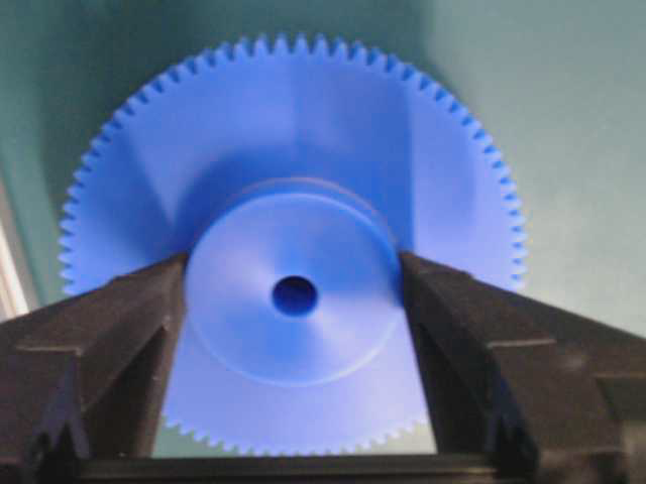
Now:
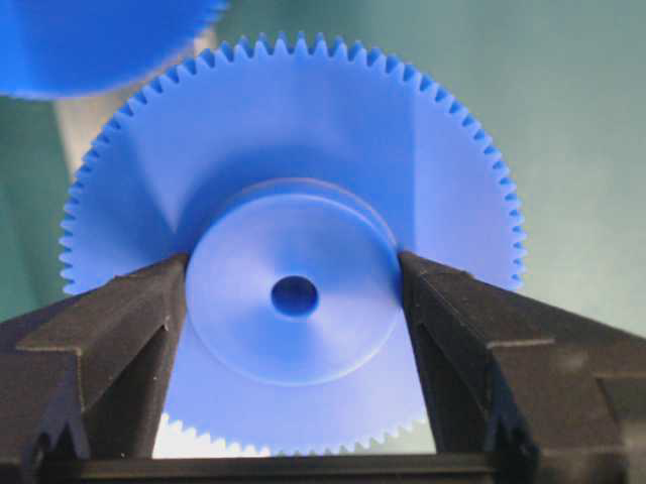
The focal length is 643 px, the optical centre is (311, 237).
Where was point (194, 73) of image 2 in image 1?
moved
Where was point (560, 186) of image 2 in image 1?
hidden
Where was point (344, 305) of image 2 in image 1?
moved
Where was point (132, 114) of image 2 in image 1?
moved
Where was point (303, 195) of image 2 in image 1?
moved
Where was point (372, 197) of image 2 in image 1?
moved
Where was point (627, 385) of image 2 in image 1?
on the gripper
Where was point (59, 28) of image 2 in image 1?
out of view
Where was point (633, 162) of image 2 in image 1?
[614, 191]
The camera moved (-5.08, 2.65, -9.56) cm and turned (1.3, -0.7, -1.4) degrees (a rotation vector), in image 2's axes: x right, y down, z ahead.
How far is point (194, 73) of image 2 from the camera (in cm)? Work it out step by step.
In image 1: it moved, so can't triangulate
Depth by eye ≈ 15.2 cm
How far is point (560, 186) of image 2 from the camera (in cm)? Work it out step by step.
In image 1: hidden, so can't triangulate
Depth by eye ≈ 29.1 cm
